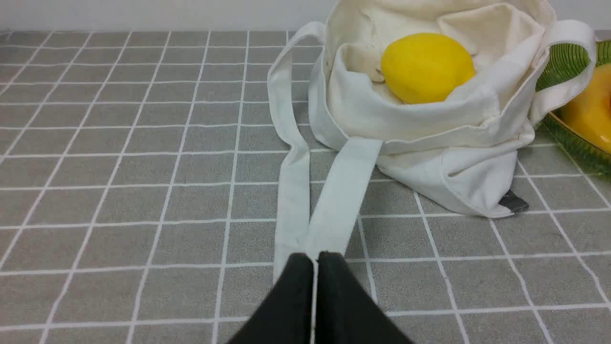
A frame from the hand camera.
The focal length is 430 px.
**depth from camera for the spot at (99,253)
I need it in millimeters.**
284 millimeters

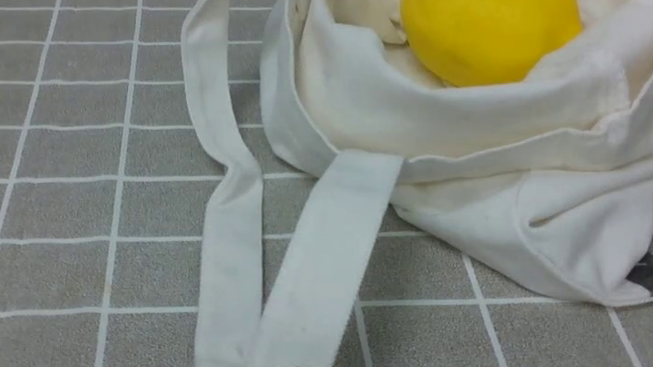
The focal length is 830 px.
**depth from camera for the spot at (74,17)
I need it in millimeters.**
461 millimeters

